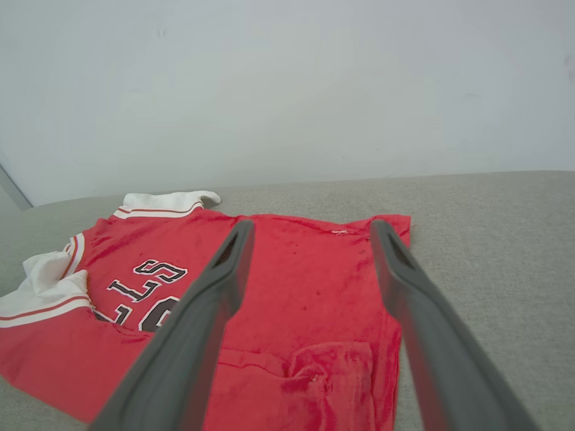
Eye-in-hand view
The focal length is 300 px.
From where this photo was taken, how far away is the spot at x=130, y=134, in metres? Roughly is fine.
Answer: around 0.70 m
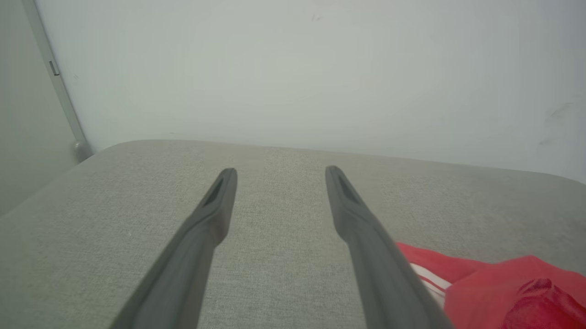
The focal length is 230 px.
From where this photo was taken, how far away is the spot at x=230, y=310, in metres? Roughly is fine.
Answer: around 0.19 m
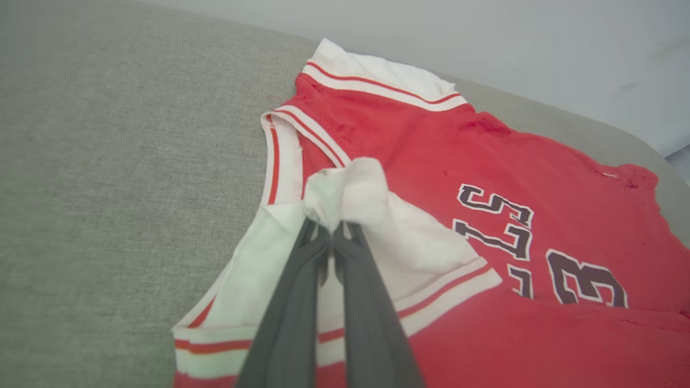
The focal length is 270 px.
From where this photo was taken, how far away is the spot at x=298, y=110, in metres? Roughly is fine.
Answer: around 0.20 m
